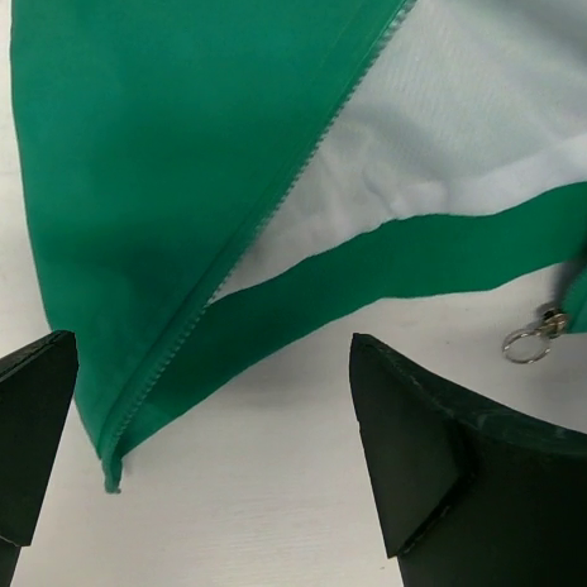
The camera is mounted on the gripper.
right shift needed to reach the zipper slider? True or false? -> True
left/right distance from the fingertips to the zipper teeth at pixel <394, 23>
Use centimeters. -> Right: 6.2 cm
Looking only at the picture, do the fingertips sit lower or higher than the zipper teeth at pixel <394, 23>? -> Lower
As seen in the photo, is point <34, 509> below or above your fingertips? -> Below
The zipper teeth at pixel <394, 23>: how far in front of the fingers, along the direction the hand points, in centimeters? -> 9.7 cm
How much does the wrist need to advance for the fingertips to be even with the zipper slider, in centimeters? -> 4.9 cm
